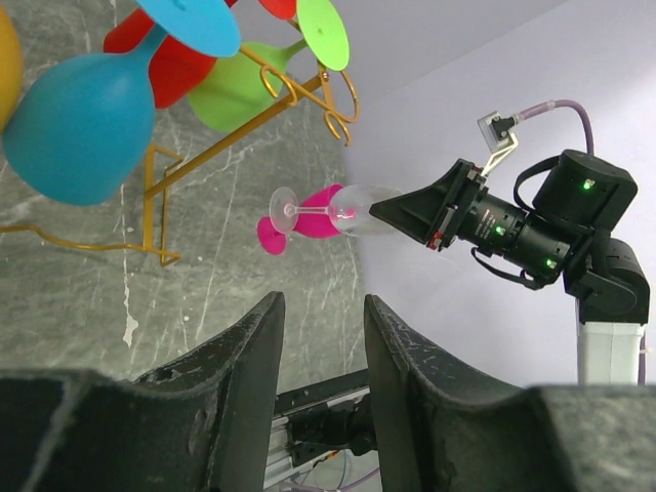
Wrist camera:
Question: Need depth of the spot at (131,197) from the camera.
a) 54.0 cm
b) 20.5 cm
c) 33.3 cm
d) 87.7 cm
Answer: a) 54.0 cm

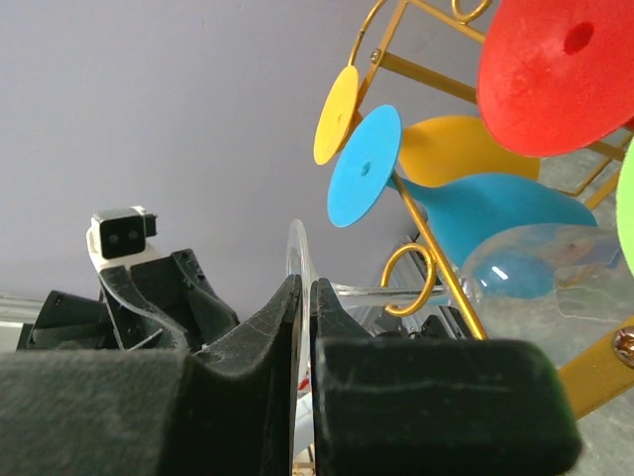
Question: Need depth of the spot at (222,309) from the camera.
a) 11.1 cm
b) 6.4 cm
c) 32.7 cm
d) 19.0 cm
Answer: c) 32.7 cm

